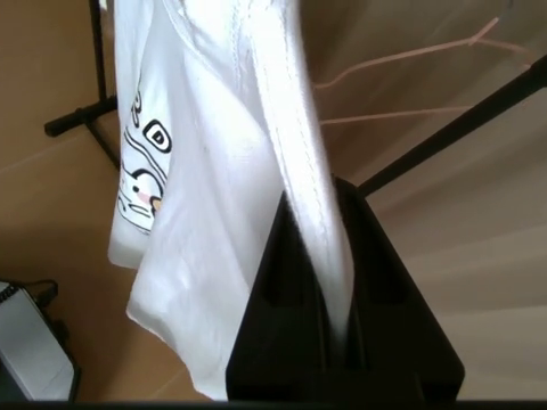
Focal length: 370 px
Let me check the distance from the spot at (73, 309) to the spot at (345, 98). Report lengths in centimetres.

Approximately 99.1 cm

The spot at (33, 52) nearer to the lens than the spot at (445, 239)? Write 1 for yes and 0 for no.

0

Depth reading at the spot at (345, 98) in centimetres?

Approximately 74.8 cm

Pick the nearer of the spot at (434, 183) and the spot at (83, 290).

The spot at (434, 183)

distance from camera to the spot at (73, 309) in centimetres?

Approximately 112.6 cm

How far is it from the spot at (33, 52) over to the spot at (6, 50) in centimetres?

Approximately 7.4 cm

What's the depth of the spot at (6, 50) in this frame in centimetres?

Approximately 122.1 cm

